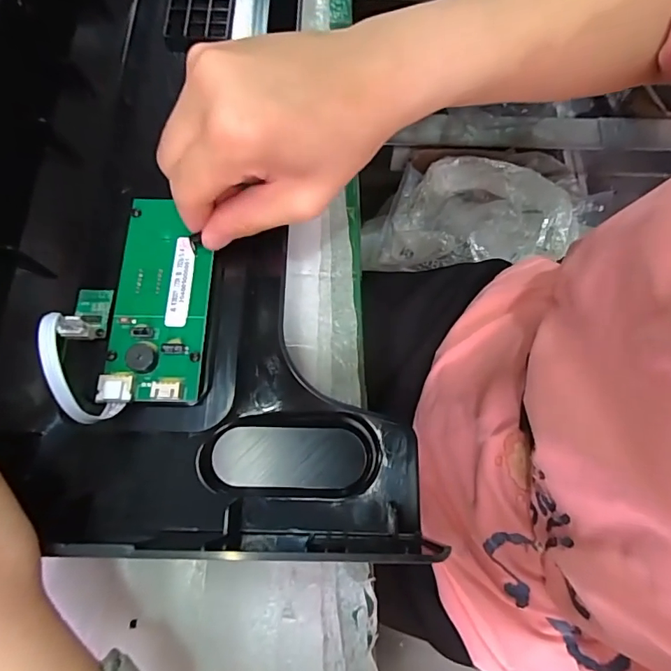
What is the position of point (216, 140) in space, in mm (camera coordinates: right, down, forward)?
(-45, -74, 181)

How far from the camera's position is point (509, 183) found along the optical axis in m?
0.86

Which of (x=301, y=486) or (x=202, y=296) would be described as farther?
(x=202, y=296)

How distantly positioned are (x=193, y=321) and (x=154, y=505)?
3.42 inches

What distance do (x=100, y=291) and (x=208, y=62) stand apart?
126 millimetres

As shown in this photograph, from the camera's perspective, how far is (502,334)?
0.36 meters

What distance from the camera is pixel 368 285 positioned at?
45.2cm

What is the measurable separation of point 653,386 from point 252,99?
20.3 cm

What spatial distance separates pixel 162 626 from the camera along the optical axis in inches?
8.09

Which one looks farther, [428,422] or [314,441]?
[428,422]

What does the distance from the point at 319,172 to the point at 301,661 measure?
0.667 feet

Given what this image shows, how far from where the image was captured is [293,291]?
257 mm

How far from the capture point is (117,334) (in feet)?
0.77

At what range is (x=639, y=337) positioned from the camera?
223 mm

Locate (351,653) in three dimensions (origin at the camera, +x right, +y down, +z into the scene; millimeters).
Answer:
(7, 137, 207)

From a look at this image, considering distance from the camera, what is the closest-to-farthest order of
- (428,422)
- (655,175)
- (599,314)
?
(599,314), (428,422), (655,175)

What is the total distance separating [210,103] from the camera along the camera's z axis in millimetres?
179

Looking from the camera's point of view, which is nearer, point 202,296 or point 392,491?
point 392,491

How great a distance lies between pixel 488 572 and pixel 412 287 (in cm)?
24.4

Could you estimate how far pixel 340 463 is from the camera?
0.729 ft

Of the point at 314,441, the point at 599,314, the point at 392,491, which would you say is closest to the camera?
the point at 392,491

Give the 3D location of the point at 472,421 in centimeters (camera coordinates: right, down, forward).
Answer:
(9.5, 6.0, 33.2)

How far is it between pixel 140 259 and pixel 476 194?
0.81m
